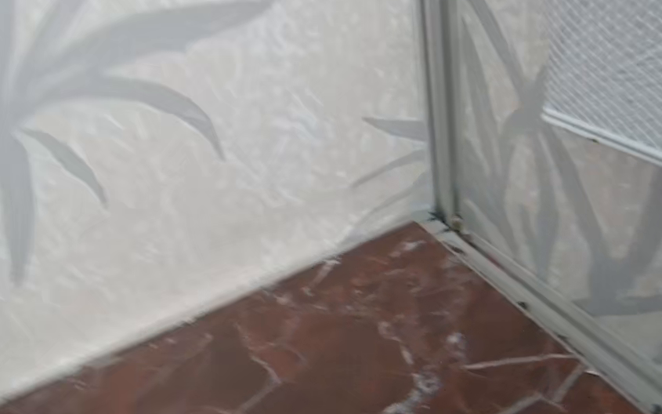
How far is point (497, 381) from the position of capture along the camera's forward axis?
407 millimetres

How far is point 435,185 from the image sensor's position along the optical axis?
0.650m

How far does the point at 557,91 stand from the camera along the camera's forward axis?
46.9 centimetres

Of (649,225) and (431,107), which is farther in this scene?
(431,107)

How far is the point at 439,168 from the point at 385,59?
133mm

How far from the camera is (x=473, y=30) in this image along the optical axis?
552mm

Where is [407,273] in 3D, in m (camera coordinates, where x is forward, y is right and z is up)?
(0.540, 0.076, -0.066)

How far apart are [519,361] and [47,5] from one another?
0.471m

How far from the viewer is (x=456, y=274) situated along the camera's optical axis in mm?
525

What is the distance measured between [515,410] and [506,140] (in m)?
0.265

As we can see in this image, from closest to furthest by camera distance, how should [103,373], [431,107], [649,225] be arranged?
[649,225], [103,373], [431,107]

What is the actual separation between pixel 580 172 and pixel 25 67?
481mm

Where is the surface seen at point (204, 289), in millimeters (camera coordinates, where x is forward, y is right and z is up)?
(583, -144, -90)

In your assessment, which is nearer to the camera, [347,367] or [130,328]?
[347,367]

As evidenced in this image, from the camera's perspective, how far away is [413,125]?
0.631m

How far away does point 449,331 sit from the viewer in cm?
46.1

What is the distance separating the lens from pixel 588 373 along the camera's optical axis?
1.304 ft

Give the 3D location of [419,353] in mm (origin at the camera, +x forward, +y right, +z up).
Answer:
(447, 74, -119)

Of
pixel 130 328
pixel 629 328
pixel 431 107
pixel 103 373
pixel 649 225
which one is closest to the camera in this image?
pixel 649 225

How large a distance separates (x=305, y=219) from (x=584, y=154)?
288mm

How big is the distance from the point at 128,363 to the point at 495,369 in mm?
347

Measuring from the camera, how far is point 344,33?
0.563 meters

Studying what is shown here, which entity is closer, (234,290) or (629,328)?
(629,328)
